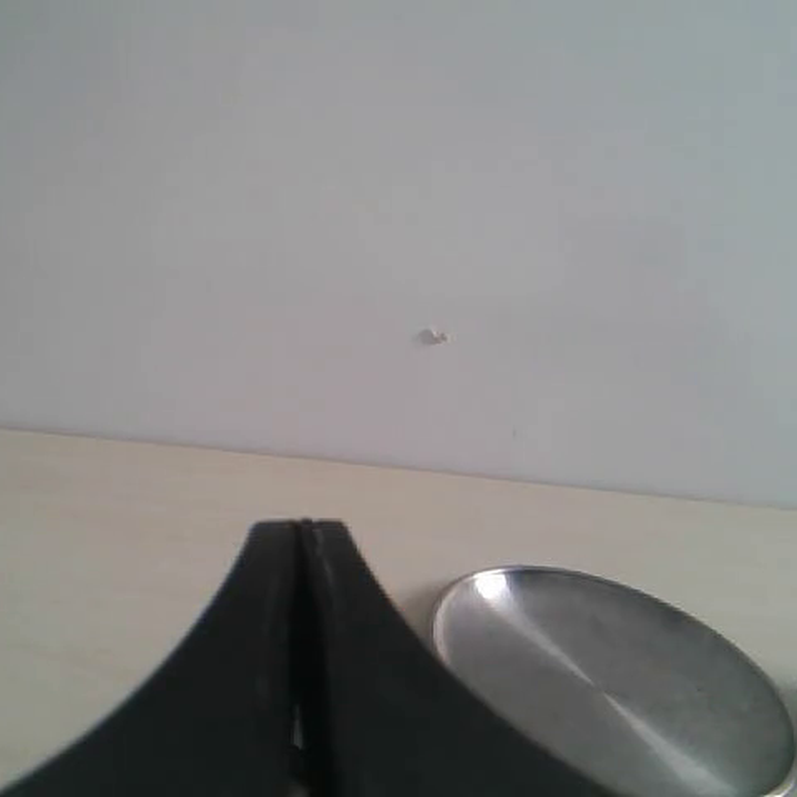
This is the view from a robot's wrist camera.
In the robot's wrist image, does the tool tip move up or down to aim at the plate located at column 615, row 681? Format: JSON

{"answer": "down"}

How much more forward travel do the fingers need to be level with the plate located at column 615, row 681 in m? Format: JSON

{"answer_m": 0.279}

Sideways adjustment for the plate located at column 615, row 681 in m? Format: JSON Count right as positive.

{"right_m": 0.182}

